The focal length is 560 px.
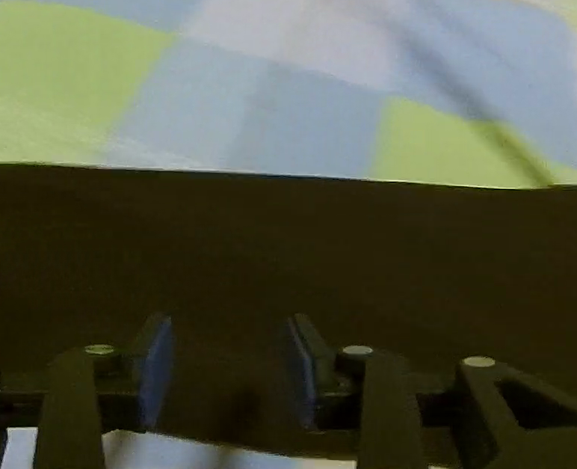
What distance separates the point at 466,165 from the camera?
30.0 cm

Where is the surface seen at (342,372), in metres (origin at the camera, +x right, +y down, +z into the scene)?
(0.011, 0.026, 0.105)

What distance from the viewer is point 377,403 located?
0.086m

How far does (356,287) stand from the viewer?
228mm

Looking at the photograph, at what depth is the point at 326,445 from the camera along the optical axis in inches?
7.70

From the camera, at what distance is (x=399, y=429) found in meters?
0.078

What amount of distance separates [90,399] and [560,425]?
3.06 inches

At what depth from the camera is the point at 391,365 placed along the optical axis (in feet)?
0.325

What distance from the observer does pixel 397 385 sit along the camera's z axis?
9.2 centimetres

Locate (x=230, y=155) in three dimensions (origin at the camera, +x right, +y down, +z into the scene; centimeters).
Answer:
(-3.0, -4.1, 28.4)

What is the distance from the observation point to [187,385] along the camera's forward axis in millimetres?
195

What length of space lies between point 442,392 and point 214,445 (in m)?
0.124

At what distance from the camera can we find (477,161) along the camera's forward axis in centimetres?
30.3

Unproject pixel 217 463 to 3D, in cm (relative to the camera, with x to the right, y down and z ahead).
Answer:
(-2.5, 8.3, 19.0)
